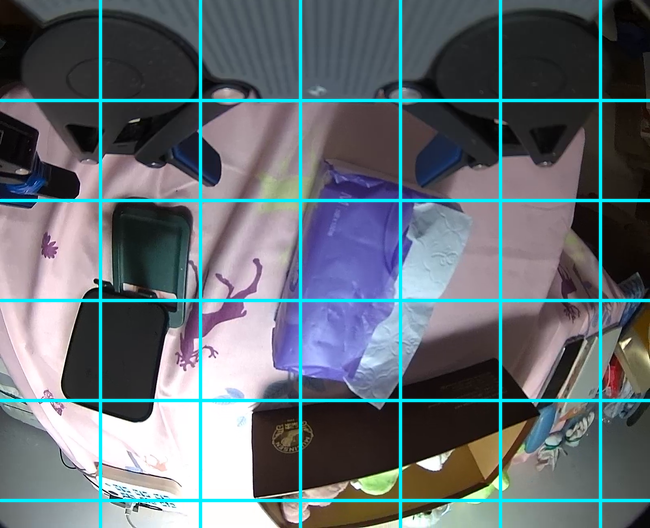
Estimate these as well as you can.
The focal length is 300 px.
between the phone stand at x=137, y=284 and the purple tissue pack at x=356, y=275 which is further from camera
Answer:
The phone stand
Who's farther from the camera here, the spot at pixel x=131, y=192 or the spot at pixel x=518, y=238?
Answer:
The spot at pixel x=518, y=238
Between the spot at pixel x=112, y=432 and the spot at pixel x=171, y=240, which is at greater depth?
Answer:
The spot at pixel x=112, y=432
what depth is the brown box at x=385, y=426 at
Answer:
27.8 cm
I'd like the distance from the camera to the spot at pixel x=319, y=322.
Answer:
20.2 cm
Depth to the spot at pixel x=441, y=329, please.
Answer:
30.7 cm
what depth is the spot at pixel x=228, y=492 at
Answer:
41.7 cm
